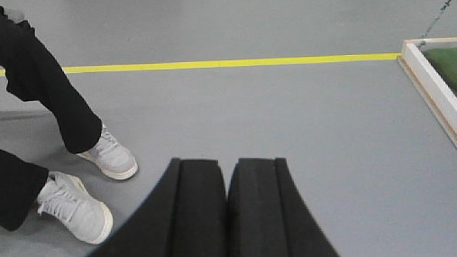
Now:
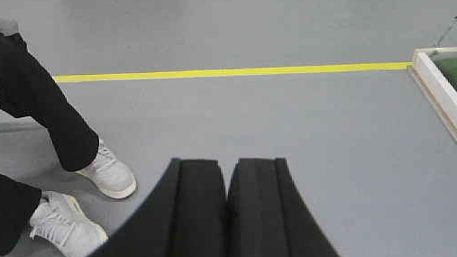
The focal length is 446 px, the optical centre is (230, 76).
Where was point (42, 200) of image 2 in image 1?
[49, 179]
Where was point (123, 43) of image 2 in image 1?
[123, 37]
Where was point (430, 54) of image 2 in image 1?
[418, 45]
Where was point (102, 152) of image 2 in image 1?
[104, 136]
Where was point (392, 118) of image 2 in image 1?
[382, 105]
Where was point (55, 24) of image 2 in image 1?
[56, 19]
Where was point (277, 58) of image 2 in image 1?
[272, 50]
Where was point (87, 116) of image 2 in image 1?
[90, 105]
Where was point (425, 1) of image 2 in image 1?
out of view
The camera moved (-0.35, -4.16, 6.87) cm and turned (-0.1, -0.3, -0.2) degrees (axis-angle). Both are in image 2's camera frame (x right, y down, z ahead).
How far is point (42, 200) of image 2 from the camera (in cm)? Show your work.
In image 1: (49, 179)
Lens distortion: small
Without the rotation = (49, 179) rotated by (0.1, 0.3, 0.2) degrees = (51, 177)
Parallax in y = 177 − 200 = -23 px
Pixels from centre = 177 − 76 = 101 px
Depth = (focal length × move down − pixels from centre × move ahead) ÷ parallax = (446 × (-4.16) − 101 × 6.87) ÷ (-23) = (-1855.36 − 693.87) ÷ (-23) = -2549.23 ÷ (-23) = 110.8 cm
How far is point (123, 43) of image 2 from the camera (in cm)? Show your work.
In image 1: (123, 37)
Lens distortion: small
Without the rotation = (123, 37) rotated by (0.1, 0.3, 0.2) degrees = (126, 36)
Parallax in y = 36 − 43 = -7 px, too small to triangulate
Depth ≈ 214.4 cm
